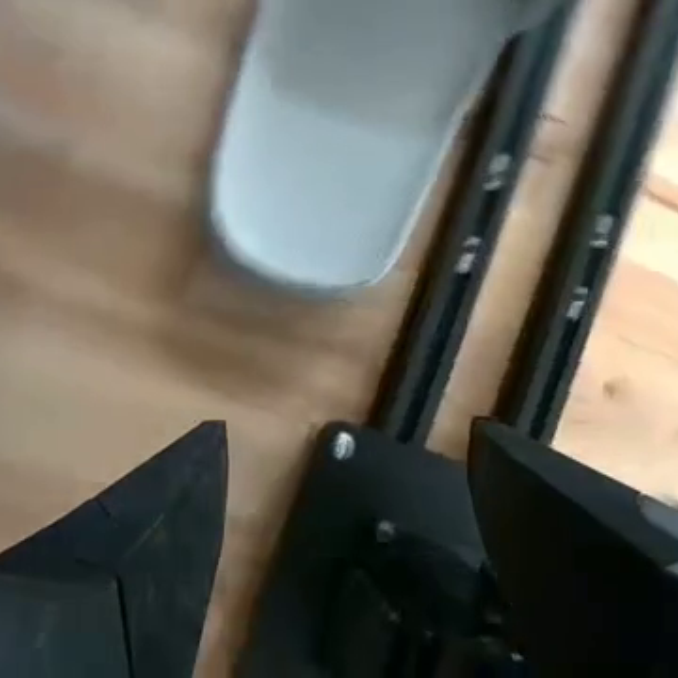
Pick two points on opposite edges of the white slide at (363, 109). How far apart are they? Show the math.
True size ≈ 8.6 cm
Opposite edges: (249, 37), (442, 159)
Size in pixels = √((442 - 249)² + (159 - 37)²) = 228 px
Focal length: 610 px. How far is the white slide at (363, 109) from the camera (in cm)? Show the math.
Depth = focal length × true size / size in pixels = 610 × 8.6 / 228 = 23.0 cm
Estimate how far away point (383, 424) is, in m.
0.256
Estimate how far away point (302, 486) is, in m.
0.247
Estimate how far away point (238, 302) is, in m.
0.246
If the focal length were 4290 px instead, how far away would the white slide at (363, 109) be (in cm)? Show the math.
Depth = focal length × true size / size in pixels = 4290 × 8.6 / 228 = 161.8 cm
